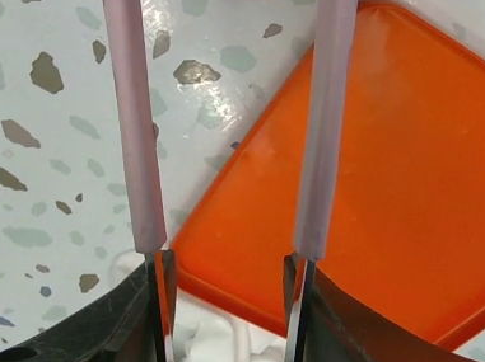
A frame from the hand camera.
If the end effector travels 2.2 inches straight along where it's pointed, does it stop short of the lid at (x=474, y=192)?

Yep.

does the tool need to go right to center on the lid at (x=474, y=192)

Yep.

